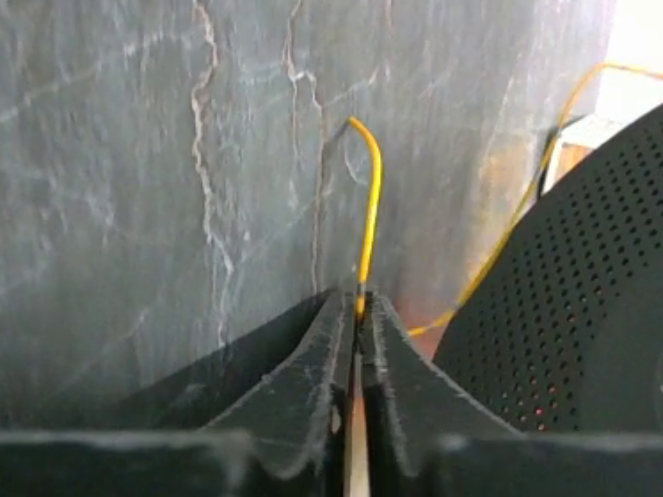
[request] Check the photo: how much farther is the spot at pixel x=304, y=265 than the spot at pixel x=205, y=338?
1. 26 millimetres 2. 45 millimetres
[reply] 1. 26 millimetres
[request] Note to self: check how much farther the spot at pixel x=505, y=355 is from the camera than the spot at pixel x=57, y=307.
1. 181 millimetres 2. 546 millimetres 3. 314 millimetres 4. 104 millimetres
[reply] 4. 104 millimetres
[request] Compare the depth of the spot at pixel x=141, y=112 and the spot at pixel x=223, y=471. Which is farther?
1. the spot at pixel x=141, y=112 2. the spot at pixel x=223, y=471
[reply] 1. the spot at pixel x=141, y=112
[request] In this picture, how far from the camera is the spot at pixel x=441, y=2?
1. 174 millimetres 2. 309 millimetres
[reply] 1. 174 millimetres
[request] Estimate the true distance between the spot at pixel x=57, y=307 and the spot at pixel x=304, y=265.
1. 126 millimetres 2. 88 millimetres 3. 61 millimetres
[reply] 3. 61 millimetres
